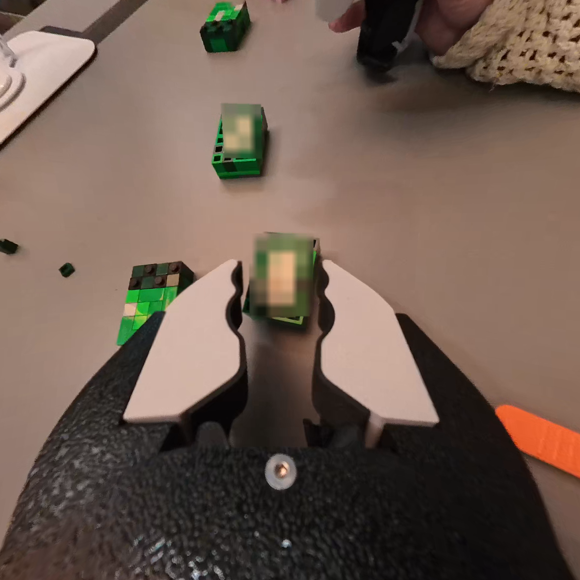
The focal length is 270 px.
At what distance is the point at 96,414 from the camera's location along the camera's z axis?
61 mm

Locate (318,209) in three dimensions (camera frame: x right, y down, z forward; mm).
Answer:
(18, -53, 176)

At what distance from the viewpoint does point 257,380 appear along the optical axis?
0.143 m

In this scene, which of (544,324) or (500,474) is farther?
(544,324)

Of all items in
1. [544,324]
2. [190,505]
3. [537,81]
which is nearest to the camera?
[190,505]

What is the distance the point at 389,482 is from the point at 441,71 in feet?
0.878

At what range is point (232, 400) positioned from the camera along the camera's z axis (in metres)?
0.072

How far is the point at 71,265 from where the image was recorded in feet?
0.613

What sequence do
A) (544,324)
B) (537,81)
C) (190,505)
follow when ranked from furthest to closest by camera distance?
(537,81) → (544,324) → (190,505)

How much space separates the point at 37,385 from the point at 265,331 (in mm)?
143

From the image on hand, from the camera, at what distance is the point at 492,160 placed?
0.171 m

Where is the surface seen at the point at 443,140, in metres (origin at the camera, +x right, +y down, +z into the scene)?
(0.100, -0.100, 0.181)

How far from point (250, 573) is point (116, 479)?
0.098ft

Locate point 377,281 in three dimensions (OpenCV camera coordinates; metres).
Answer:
(0.048, -0.005, 0.154)

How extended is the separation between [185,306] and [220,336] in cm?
2.1

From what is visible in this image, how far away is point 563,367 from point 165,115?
32.0 centimetres

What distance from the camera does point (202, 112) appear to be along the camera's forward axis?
227 millimetres

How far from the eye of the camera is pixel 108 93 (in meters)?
0.259

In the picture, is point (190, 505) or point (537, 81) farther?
point (537, 81)

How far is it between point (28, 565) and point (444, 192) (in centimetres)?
21.0

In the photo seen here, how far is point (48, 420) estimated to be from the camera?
0.150 metres

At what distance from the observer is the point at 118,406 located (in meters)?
0.063
